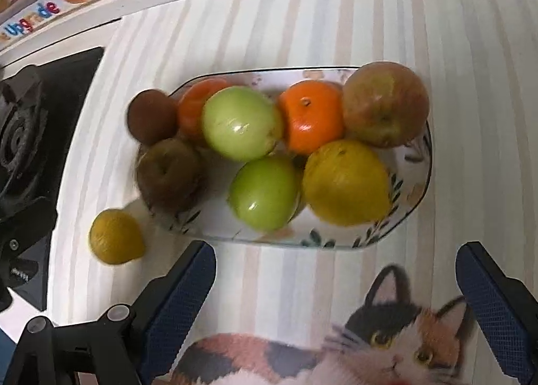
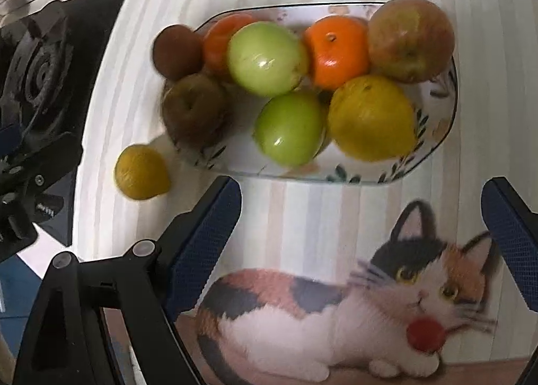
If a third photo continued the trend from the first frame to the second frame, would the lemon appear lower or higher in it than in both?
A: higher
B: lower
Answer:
A
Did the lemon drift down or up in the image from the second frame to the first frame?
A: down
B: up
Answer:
A
